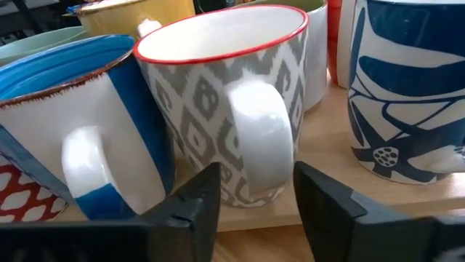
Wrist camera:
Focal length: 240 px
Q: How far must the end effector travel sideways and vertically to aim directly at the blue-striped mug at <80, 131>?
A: 0.078 m left and 0.021 m up, roughly.
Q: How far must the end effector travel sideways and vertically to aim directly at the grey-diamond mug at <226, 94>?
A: 0.015 m left and 0.037 m up, roughly.
